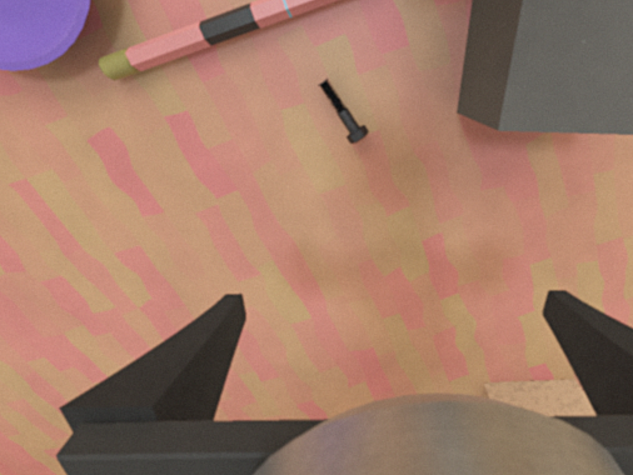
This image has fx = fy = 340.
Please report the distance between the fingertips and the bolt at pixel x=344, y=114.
9.3 cm

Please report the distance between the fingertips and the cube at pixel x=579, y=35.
9.9 cm

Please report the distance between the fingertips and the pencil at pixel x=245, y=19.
12.7 cm

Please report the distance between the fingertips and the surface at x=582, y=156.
13.7 cm

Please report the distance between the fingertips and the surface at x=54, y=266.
20.9 cm

